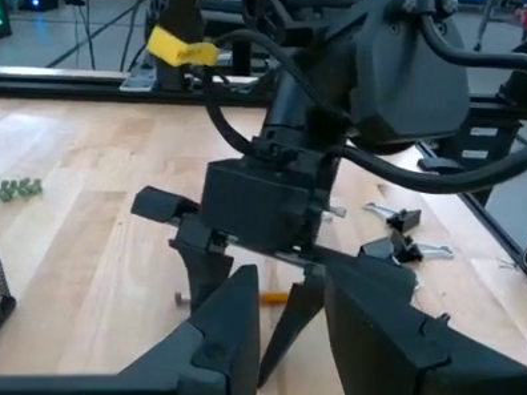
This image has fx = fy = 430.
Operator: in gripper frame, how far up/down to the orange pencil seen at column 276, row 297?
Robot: 129 mm down
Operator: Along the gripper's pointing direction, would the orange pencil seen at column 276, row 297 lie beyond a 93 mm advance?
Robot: yes
